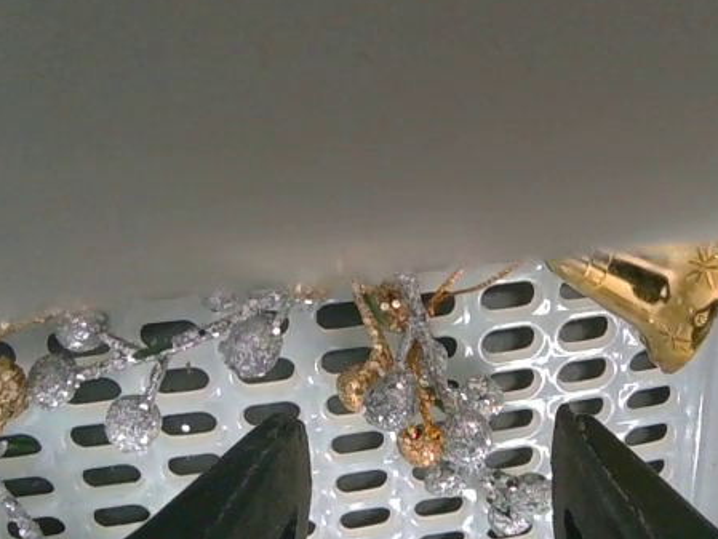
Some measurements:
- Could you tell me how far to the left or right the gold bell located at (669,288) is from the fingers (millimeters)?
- 36 mm to the right, approximately.
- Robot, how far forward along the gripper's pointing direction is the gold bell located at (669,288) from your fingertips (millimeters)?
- 11 mm or so.
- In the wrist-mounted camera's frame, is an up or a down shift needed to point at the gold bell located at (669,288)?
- Up from the camera's view.
